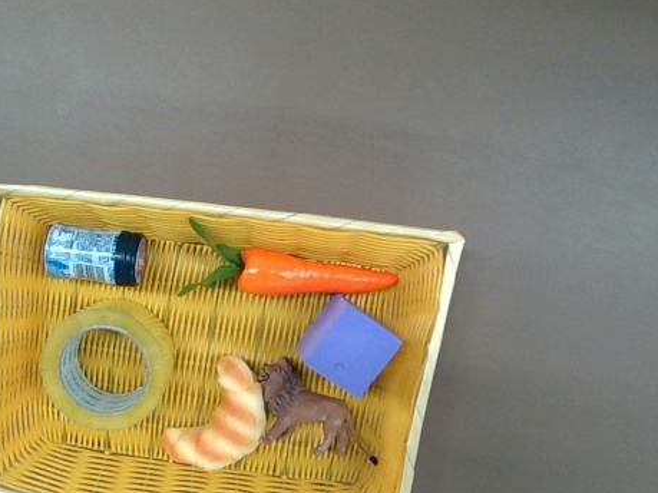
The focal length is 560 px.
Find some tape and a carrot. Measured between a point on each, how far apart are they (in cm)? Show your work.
Tape: at (86, 404), depth ≈ 50.2 cm
Carrot: at (268, 273), depth ≈ 48.1 cm
Offset in the image plane ≈ 20.2 cm
Depth offset = 50.2 - 48.1 = 2.1 cm
Total distance = √(offset in the image plane² + depth offset²) = √(20.2² + 2.1²) = 20.3 cm
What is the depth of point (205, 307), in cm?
52.4
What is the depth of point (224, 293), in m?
0.520
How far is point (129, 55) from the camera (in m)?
0.486
